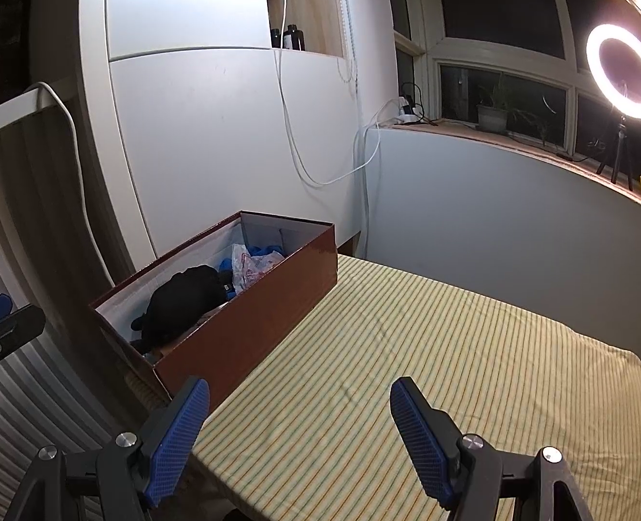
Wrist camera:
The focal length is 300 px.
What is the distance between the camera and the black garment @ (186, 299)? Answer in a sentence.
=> That's 31.0 cm.
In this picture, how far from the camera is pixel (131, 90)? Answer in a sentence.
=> I'd say 28.4 cm.
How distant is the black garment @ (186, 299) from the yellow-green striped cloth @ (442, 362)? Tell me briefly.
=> Approximately 30.2 cm.
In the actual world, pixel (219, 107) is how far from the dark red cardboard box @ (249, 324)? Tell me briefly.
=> Roughly 33.5 cm.
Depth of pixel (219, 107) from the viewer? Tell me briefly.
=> Looks like 40.6 cm.
